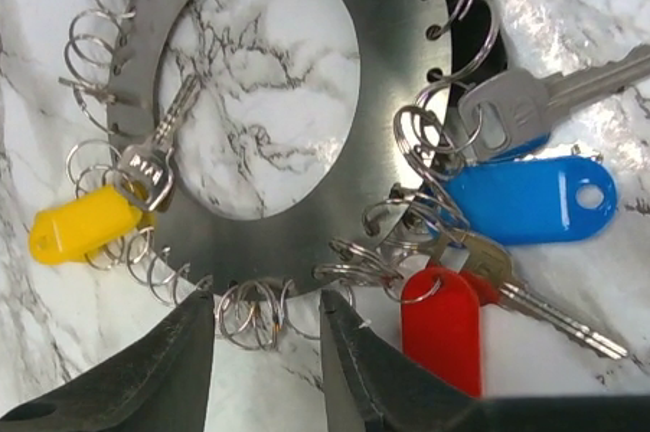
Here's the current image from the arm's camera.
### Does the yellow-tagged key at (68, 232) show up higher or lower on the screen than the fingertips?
Higher.

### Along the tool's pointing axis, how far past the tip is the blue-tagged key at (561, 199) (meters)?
0.016 meters.

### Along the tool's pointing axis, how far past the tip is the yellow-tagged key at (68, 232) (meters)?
0.056 meters.

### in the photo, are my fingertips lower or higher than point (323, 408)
Higher.

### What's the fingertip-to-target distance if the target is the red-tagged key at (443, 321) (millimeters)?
50 millimeters.

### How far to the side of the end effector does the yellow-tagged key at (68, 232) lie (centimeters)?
Left: 7.7 centimeters.

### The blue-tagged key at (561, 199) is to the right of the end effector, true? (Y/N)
Y.

